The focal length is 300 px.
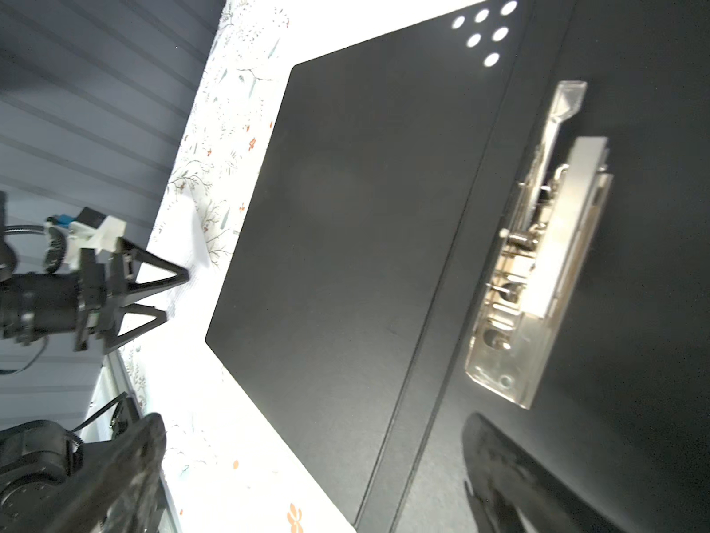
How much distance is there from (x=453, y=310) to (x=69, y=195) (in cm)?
64.2

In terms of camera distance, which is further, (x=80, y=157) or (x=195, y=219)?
(x=80, y=157)

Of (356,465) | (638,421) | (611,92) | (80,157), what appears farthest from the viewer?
(80,157)

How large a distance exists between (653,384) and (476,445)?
0.08 metres

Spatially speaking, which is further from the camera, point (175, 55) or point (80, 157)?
point (175, 55)

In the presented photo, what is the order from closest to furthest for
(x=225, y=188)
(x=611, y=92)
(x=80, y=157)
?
(x=611, y=92) → (x=225, y=188) → (x=80, y=157)

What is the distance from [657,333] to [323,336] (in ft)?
0.55

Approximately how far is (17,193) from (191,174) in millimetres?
282

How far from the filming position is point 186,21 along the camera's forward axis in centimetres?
53.2

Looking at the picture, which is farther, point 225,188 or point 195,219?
point 195,219

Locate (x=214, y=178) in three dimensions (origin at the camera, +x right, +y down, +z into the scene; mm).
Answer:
(-200, -117, 400)

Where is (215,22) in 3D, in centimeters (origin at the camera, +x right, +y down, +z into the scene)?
(-28.7, -46.9, 57.1)

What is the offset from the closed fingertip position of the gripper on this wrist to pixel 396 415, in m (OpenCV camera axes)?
(0.036, 0.031, 0.082)

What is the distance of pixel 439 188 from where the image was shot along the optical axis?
0.626 ft

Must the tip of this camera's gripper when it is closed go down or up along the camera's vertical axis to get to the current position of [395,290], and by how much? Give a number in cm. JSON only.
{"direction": "up", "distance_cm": 3.5}

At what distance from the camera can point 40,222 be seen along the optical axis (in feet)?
1.45

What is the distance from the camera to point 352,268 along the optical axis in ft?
0.72

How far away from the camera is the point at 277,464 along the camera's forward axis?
0.727 feet

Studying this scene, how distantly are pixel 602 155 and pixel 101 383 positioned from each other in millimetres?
754

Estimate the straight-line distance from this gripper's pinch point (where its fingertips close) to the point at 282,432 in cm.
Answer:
15.4

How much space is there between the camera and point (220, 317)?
31.1cm

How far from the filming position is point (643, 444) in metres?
0.12

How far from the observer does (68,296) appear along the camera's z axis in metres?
0.26

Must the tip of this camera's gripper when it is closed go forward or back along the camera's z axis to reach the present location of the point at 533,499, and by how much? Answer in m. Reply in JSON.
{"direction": "back", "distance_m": 0.019}

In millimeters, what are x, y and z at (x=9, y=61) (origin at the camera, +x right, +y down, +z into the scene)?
(-516, -289, 377)

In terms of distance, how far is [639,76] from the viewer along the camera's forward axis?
146mm
